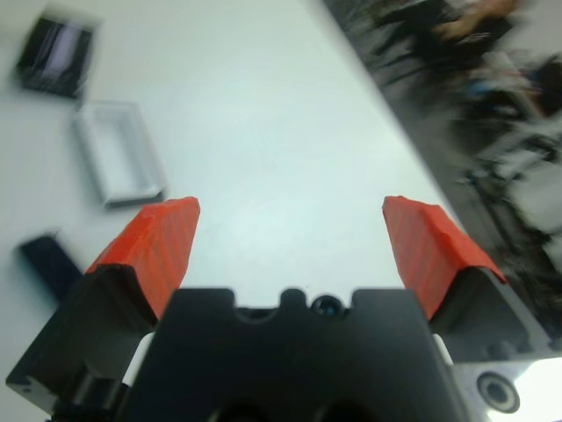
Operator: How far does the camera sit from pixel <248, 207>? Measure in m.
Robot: ~0.30 m
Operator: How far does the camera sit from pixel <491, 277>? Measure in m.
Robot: ~0.07 m
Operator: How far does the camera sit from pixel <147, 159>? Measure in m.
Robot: ~0.24 m
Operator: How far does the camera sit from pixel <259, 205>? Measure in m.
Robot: ~0.31 m
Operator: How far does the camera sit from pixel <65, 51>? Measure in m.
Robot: ~0.24 m
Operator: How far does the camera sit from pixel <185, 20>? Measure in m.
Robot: ~0.40 m
